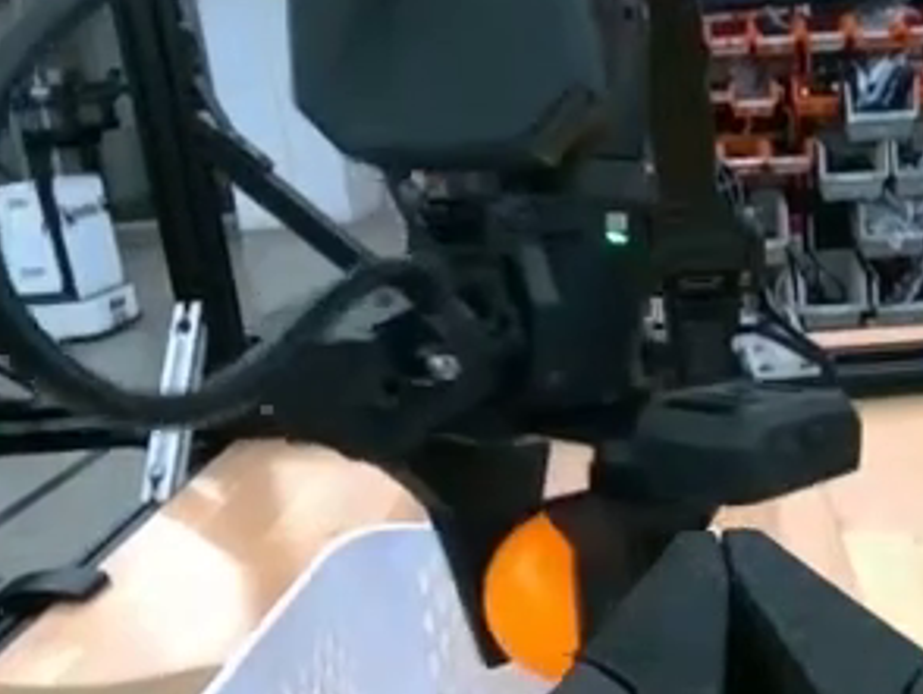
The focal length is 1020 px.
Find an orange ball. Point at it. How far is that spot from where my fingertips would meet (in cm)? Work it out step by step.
Where the fingertips would meet: pixel (712, 568), depth: about 10.9 cm
Orange ball: pixel (532, 569), depth: about 28.8 cm
Forward = object depth - fingertip depth = 28.8 - 10.9 = 17.9 cm
Right of the fingertips: about -3.4 cm
Down from the fingertips: about 3.1 cm
Distance = sqrt(forward^2 + right^2 + down^2) = sqrt(17.9^2 + (-3.4)^2 + 3.1^2) = 18.5 cm
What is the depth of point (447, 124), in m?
0.200
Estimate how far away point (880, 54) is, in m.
1.946
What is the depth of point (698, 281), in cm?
69.5
